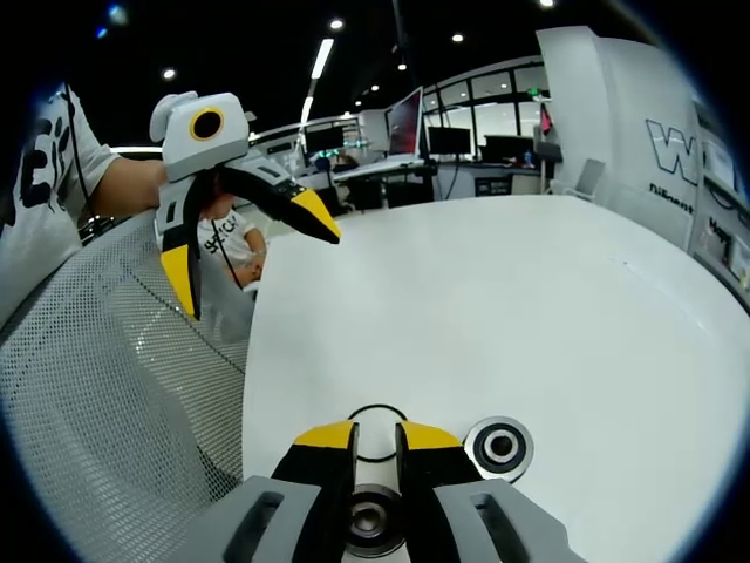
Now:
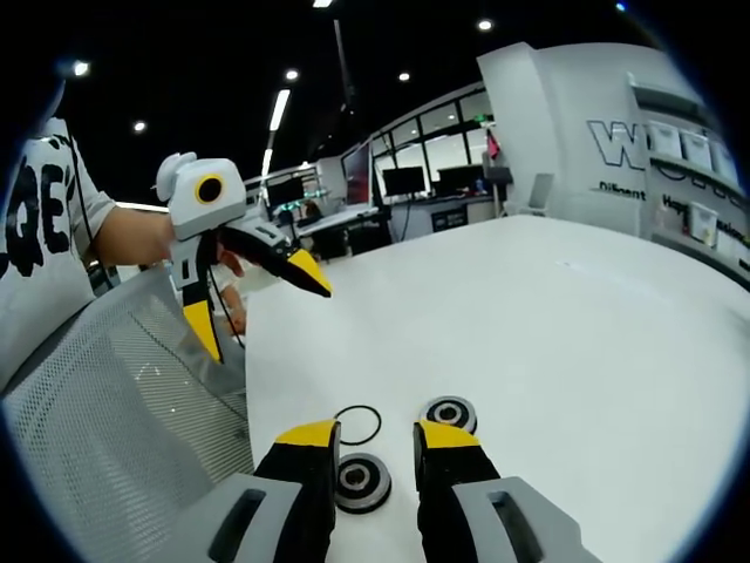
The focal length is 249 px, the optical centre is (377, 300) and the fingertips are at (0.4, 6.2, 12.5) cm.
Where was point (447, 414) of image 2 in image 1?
[500, 445]
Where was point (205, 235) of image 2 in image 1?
[200, 175]
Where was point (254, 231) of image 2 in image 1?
[256, 170]
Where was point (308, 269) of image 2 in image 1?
[316, 211]
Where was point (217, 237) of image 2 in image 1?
[214, 178]
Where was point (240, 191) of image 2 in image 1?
[242, 127]
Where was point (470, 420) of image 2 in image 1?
[527, 456]
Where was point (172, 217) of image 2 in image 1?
[164, 157]
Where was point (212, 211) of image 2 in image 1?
[209, 149]
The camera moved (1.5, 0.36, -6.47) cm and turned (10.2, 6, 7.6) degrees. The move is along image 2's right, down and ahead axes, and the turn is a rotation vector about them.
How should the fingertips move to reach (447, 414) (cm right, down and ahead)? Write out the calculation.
In image 1: (500, 445)
Lens distortion: too large to triangulate
Depth by eye ~ 16.0 cm
Right of the camera ~ 5.0 cm
Down from the camera ~ 8.2 cm
Offset = (right, down, depth) - fingertips = (5.0, 8.2, 16.0) - (0.4, 6.2, 12.5) = (4.6, 2.0, 3.5) cm
Between the fingers? no
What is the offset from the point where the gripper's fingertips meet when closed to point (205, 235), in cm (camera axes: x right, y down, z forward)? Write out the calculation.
In image 1: (200, 175)
Lens distortion: too large to triangulate
Depth by eye ~ 18.8 cm
Right of the camera ~ -16.1 cm
Down from the camera ~ -6.1 cm
Offset = (right, down, depth) - fingertips = (-16.1, -6.1, 18.8) - (0.4, 6.2, 12.5) = (-16.5, -12.3, 6.3) cm
Between the fingers? no
